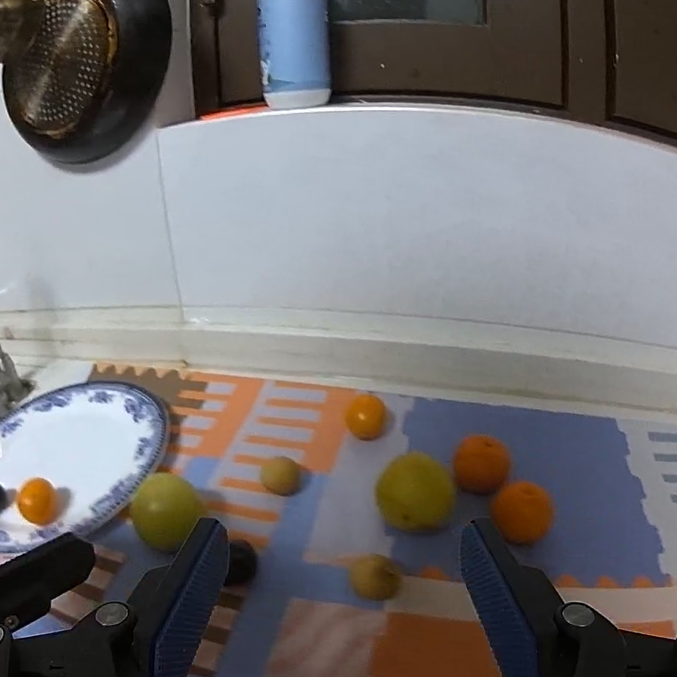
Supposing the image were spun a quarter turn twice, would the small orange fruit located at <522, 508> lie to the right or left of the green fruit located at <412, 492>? left
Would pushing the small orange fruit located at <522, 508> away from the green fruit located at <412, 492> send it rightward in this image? yes
